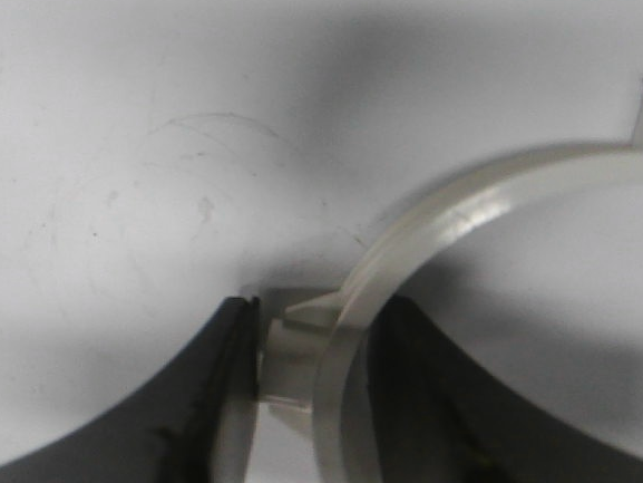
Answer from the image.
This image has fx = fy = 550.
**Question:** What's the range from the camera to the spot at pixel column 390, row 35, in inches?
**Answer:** around 4.6 inches

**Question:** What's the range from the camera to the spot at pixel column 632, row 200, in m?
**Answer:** around 0.121 meters

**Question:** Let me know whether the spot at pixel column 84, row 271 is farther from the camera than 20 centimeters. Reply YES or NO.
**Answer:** NO

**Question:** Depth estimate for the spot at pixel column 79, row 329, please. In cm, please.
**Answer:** around 13.5 centimeters

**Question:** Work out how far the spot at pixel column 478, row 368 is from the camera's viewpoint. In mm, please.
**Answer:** around 90 millimeters

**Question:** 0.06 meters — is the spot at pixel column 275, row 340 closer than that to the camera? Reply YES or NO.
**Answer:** NO

